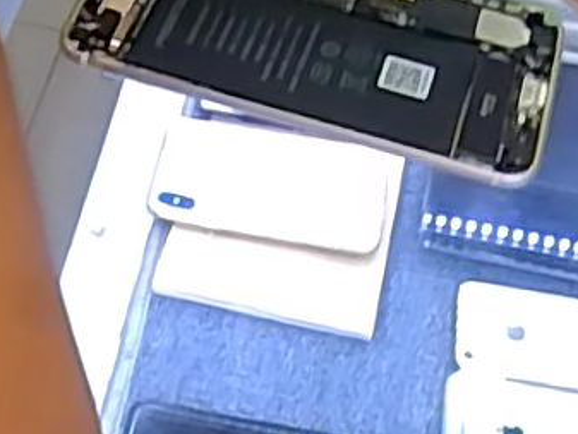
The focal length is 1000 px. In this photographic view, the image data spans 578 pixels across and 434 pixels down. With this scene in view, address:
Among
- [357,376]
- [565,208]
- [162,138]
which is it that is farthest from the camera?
[565,208]

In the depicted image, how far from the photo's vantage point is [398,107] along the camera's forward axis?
0.316 meters

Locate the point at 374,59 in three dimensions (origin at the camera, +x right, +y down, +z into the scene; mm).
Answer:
(28, -52, 328)

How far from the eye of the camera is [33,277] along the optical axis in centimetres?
23.3

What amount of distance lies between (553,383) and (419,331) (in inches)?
3.09

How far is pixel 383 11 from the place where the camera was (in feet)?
1.121

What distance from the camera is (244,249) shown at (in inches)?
23.52

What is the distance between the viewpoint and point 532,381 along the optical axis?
0.571 m

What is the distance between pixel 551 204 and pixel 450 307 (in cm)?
39.7

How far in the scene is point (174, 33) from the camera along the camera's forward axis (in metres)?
0.327

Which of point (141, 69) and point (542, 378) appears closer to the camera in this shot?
point (141, 69)

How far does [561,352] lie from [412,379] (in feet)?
0.288

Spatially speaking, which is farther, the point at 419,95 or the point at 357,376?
the point at 357,376

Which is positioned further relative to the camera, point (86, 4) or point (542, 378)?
point (542, 378)

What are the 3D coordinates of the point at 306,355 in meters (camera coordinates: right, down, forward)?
(0.010, 0.079, 0.573)

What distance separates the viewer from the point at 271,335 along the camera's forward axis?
577 mm

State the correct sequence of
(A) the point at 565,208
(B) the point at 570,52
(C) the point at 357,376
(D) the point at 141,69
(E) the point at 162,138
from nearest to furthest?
1. (D) the point at 141,69
2. (C) the point at 357,376
3. (E) the point at 162,138
4. (B) the point at 570,52
5. (A) the point at 565,208

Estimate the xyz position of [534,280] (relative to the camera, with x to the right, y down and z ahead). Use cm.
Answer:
(14.7, 3.8, 61.1)

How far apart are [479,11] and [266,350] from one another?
0.928 ft

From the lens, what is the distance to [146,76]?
317mm

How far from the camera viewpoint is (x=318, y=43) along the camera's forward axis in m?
0.325

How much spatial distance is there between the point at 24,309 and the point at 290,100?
0.119 meters

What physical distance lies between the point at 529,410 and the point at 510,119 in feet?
0.932
